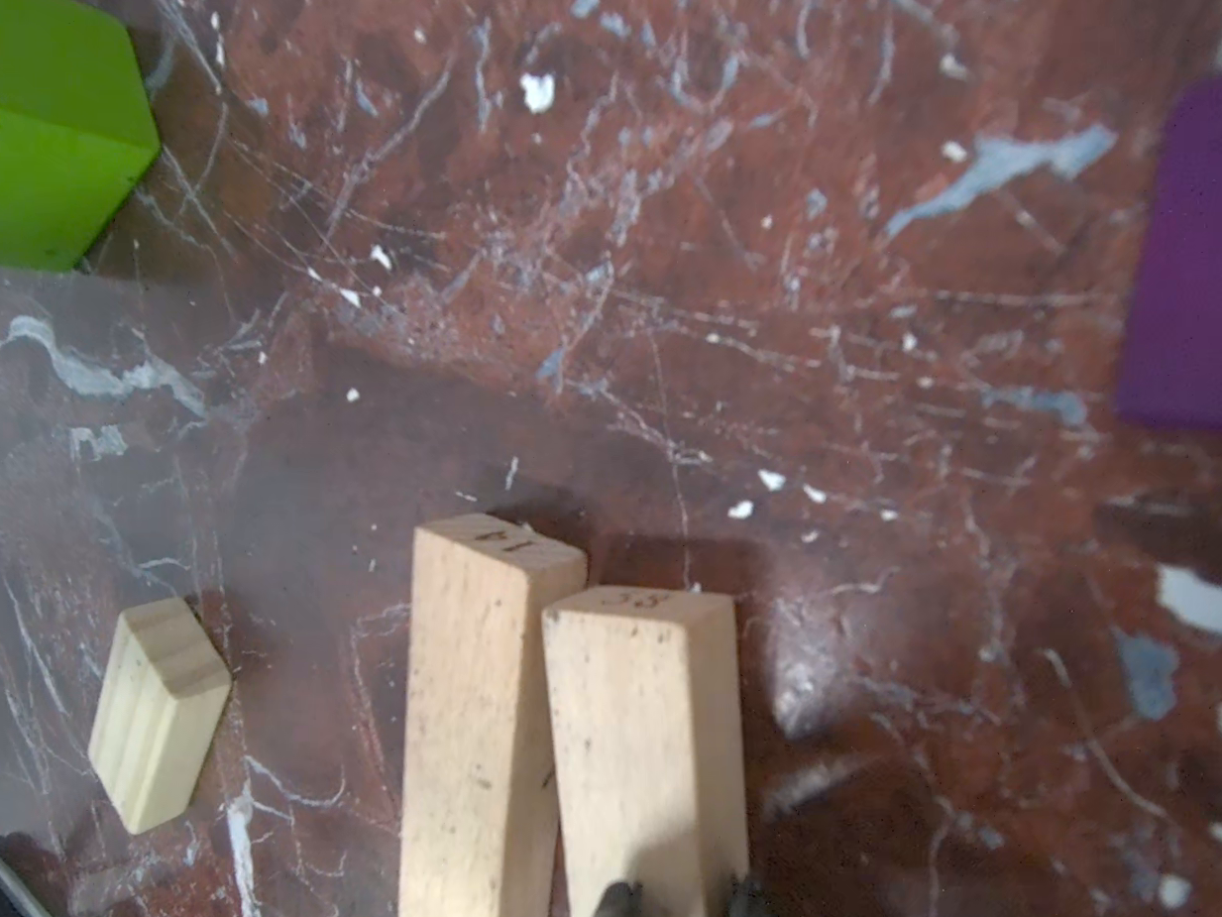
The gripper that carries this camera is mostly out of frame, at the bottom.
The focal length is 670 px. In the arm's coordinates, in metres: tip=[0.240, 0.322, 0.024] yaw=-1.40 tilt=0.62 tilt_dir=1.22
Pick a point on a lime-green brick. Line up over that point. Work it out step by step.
Lime-green brick: pixel (17, 122)
Where the gripper would land: (667, 913)
Offset right in the image ≈ -0.140 m
Offset up in the image ≈ 0.118 m
Image right, in the arm's axes = (cos(yaw), sin(yaw)) = (cos(-1.40), sin(-1.40)) = (0.170, -0.985)
Image up, in the arm's axes = (-sin(yaw), cos(yaw)) = (0.985, 0.170)
Move = offset right × image right + offset up × image up = -0.140 × (0.170, -0.985) + 0.118 × (0.985, 0.170) = (0.092, 0.158) m
Goal = tip + move = (0.240, 0.322) + (0.092, 0.158) = (0.332, 0.480) m
Length of the move = √(0.092² + 0.158²) = 0.183 m
Lined up before moving (within 0.02 m)? 0.183 ≥ 0.02, so no
